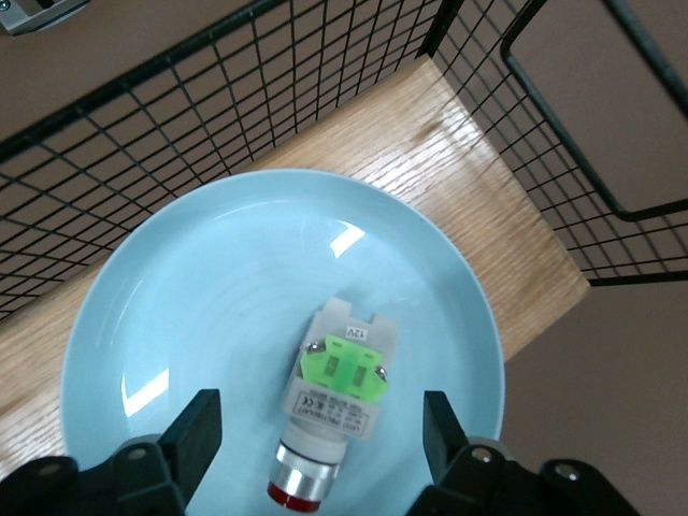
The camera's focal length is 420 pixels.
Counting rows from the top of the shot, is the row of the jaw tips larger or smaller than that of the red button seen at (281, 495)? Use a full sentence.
The row number is smaller for the jaw tips.
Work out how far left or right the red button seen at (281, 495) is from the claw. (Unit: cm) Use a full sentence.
The left-right offset of the red button seen at (281, 495) with respect to the end effector is 1.5 cm to the left.
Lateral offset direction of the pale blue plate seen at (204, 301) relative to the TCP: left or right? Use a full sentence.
To reach the pale blue plate seen at (204, 301), the hand has to go left.
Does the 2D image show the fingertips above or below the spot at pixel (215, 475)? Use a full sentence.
In the 2D image, the fingertips are above the spot at pixel (215, 475).
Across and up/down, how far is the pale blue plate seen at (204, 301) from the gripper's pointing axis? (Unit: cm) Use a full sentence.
Aligning the claw with the pale blue plate seen at (204, 301) in the gripper frame takes 5.4 cm to the left and 4.2 cm up.
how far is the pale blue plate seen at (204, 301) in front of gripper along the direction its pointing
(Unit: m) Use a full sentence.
Measured along the approach axis, the fingertips are short of the pale blue plate seen at (204, 301) by 0.028 m.
